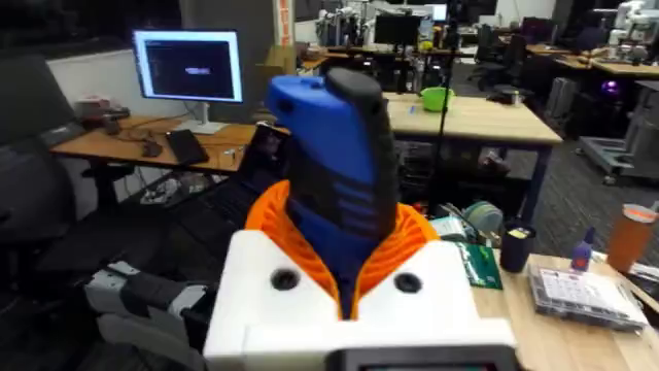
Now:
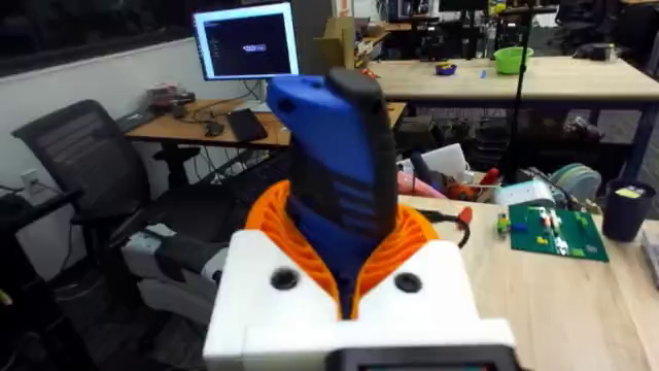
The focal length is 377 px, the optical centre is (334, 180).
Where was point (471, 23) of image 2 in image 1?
[402, 56]
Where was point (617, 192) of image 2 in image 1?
[509, 232]
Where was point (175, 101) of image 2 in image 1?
[108, 116]
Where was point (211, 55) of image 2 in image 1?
[151, 73]
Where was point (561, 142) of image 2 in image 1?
[476, 175]
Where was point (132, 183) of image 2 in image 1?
[56, 203]
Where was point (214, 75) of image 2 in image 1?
[153, 93]
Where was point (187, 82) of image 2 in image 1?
[122, 98]
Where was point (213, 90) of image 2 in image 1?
[150, 107]
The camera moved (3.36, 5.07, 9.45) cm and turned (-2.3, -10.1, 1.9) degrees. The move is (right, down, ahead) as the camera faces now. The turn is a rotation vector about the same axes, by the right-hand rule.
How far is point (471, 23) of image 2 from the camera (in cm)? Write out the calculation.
In image 1: (402, 56)
Lens distortion: small
Corrected for the turn = (402, 56) rotated by (2.3, 10.1, -1.9) degrees = (470, 29)
Disparity in y = 29 - 23 = 6 px, too small to triangulate
Estimated depth ≈ 496.0 cm
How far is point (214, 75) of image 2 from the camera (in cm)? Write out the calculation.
In image 1: (153, 93)
Lens distortion: small
Corrected for the turn = (153, 93) rotated by (2.3, 10.1, -1.9) degrees = (225, 88)
Disparity in y = 88 - 75 = 13 px
Pixels from centre = 88 - 180 = -92 px
Depth = (focal length · move down - pixels from centre · move ahead) / disparity = (377 · 5.07 - (-92) · 9.45) / 13 = (1911.39 - (-869.4)) / 13 = 2780.79 / 13 = 213.9 cm
